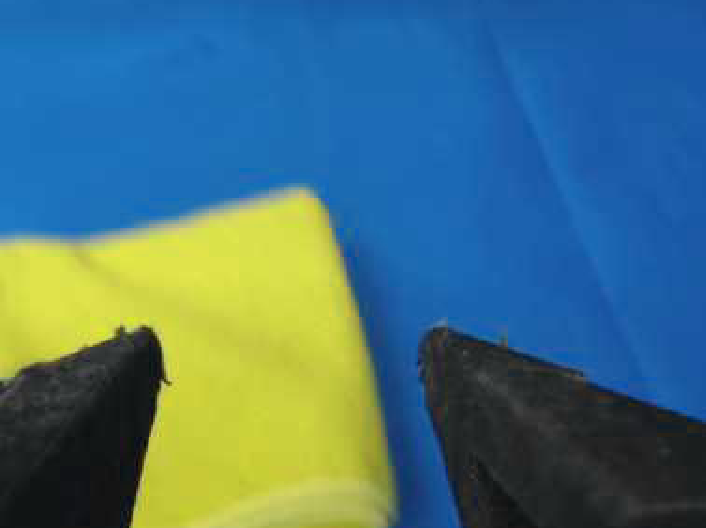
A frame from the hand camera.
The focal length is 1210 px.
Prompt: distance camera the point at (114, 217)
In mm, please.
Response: 476 mm

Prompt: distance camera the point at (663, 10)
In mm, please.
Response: 585 mm

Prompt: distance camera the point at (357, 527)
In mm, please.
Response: 389 mm

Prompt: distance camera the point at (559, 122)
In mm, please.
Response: 532 mm

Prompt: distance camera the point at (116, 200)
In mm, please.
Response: 482 mm

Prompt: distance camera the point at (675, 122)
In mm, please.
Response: 539 mm

